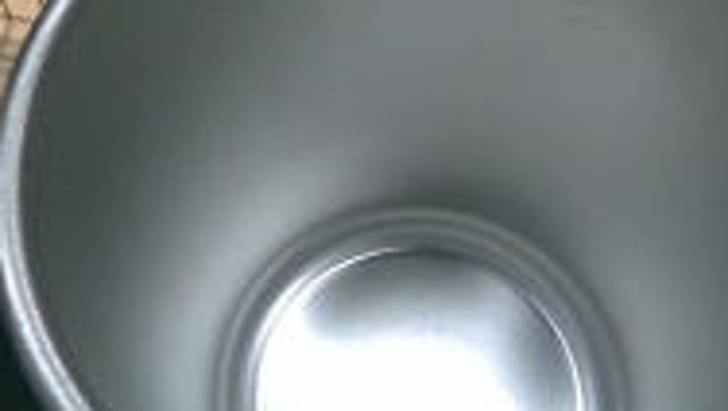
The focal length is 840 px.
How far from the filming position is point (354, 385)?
122 mm

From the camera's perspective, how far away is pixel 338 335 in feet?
0.41

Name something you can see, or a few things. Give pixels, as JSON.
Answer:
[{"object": "shiny steel cup", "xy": [466, 79]}]

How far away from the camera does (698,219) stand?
97 millimetres

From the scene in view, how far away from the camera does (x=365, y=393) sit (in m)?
0.12

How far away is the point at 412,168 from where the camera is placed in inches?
4.72

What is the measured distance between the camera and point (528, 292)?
0.418 feet

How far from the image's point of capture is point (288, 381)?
122mm

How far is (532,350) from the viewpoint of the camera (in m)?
0.12
